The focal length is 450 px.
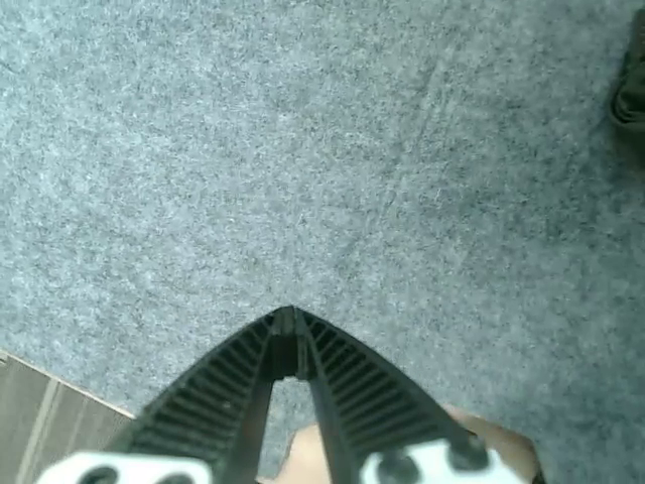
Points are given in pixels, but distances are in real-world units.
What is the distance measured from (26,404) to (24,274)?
40.41 inches

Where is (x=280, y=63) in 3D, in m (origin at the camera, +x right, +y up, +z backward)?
(-0.020, 0.091, -0.230)

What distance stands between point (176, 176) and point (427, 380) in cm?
17.2

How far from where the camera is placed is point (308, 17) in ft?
0.74

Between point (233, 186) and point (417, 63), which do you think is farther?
point (233, 186)

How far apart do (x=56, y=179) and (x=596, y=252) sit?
0.29 meters

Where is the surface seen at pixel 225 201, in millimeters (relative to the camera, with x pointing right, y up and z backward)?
(-51, 22, -245)

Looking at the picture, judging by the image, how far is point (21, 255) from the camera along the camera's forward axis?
0.27m

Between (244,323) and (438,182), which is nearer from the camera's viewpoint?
(438,182)

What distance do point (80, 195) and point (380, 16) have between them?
0.19 m

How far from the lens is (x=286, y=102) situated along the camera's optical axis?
9.15 inches

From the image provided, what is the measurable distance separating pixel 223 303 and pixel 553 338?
0.17 meters

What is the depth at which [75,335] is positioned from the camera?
10.63 inches

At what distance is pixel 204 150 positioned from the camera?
0.795 ft

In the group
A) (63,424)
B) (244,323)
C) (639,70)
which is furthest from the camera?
(63,424)

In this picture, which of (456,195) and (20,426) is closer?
(456,195)

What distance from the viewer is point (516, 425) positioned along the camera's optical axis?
0.23m

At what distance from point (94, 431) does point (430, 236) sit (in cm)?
111.8

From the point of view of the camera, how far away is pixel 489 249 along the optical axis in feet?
0.75

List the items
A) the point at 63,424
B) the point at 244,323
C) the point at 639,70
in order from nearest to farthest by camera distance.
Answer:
the point at 639,70 < the point at 244,323 < the point at 63,424

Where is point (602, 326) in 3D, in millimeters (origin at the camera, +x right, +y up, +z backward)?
(141, -42, -228)

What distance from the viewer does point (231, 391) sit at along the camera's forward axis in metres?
0.10

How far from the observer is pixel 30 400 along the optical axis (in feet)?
3.51
